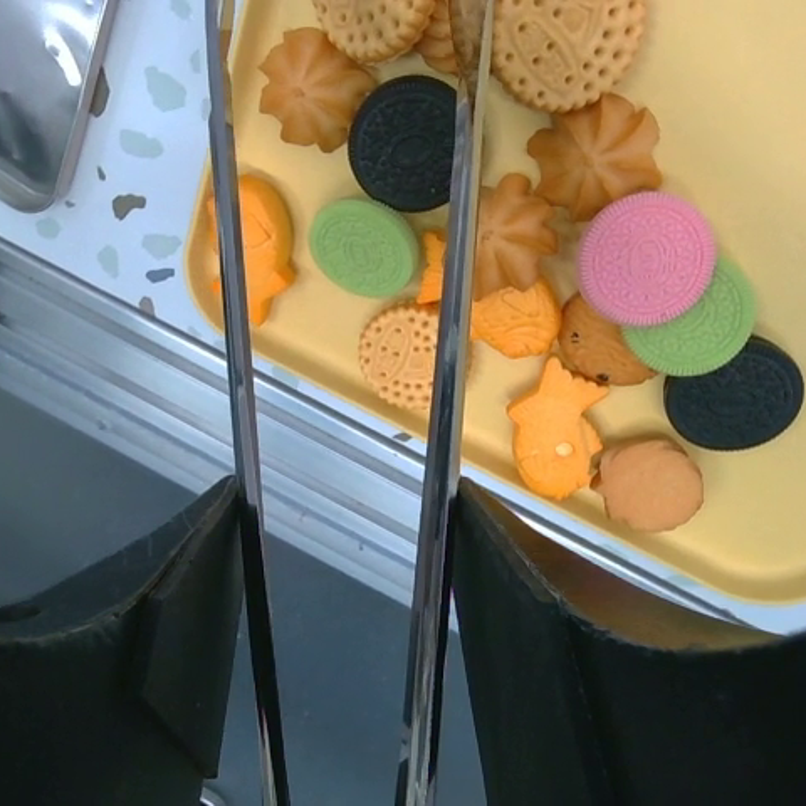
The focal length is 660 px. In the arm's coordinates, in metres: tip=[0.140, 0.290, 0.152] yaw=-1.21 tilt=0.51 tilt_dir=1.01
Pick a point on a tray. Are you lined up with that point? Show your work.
Tray: pixel (753, 88)
Where the gripper would land: (463, 304)
Gap right in the image ≈ 0.087 m
Gap up in the image ≈ 0.080 m
Image right, in the arm's axes = (cos(yaw), sin(yaw)) = (cos(-1.21), sin(-1.21)) = (0.353, -0.936)
Image up, in the arm's axes = (-sin(yaw), cos(yaw)) = (0.936, 0.353)
Move = gap right × image right + gap up × image up = 0.087 × (0.353, -0.936) + 0.080 × (0.936, 0.353) = (0.106, -0.053) m
Goal = tip + move = (0.140, 0.290) + (0.106, -0.053) = (0.246, 0.237) m
Length of the move = √(0.106² + (-0.053)²) = 0.119 m
Lined up (within 0.02 m)? 0.119 ≥ 0.02, so no
